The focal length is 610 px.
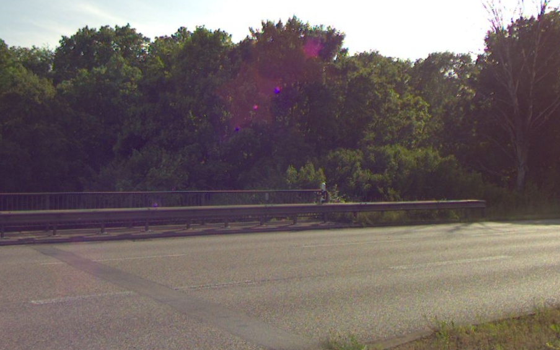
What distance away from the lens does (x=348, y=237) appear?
14.9 metres

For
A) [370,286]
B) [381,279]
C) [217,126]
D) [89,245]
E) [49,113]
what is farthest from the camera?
[49,113]

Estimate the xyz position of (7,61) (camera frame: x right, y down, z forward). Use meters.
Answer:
(-32.60, -13.10, 69.22)

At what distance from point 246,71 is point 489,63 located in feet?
62.5

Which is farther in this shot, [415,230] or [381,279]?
[415,230]

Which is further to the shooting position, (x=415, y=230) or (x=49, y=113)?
(x=49, y=113)

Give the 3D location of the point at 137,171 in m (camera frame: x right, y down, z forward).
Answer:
(-6.30, -0.12, 26.43)

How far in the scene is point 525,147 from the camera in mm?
40598

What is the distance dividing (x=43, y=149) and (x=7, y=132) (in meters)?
5.60

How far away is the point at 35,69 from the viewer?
204 feet

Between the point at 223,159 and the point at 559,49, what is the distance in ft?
79.8

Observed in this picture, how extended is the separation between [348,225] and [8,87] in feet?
138

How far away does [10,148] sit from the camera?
48.7 meters

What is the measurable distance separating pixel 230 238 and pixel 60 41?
195 feet

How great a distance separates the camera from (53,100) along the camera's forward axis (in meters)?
52.9

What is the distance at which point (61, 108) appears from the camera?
53.1m

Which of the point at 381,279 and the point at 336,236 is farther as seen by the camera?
the point at 336,236

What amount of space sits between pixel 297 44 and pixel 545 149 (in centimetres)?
1937

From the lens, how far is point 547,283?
8.44m

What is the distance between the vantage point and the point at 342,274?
8.90 meters

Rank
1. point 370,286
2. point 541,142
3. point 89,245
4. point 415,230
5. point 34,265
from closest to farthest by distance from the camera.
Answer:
point 370,286, point 34,265, point 89,245, point 415,230, point 541,142

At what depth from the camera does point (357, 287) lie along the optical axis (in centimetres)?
790

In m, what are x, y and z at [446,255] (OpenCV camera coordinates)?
(2.91, 1.37, 11.39)
